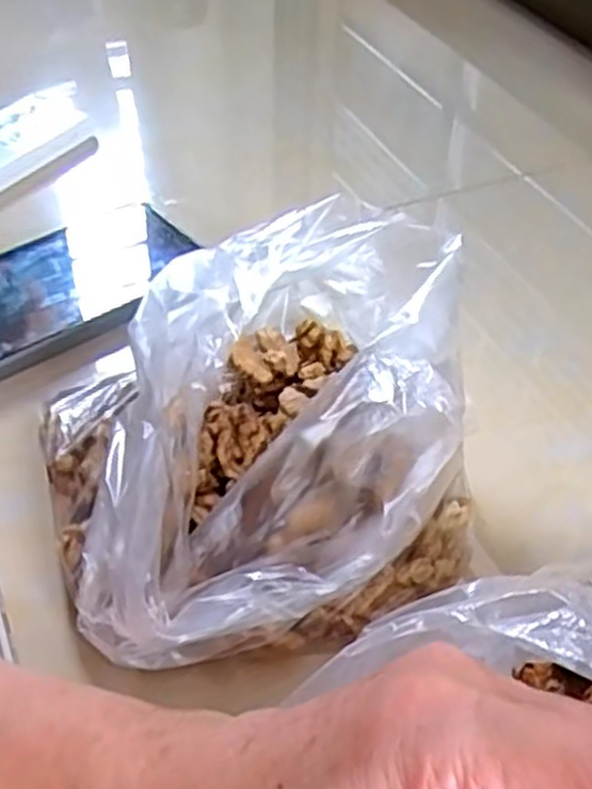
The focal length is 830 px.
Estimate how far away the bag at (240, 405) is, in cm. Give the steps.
Edges: (285, 213), (285, 649)
Real size ~ 16.0 cm
Size in pixels = 649 - 213 = 436 px
Depth = focal length * real size / size in pixels = 830 * 16.0 / 436 = 30.5 cm
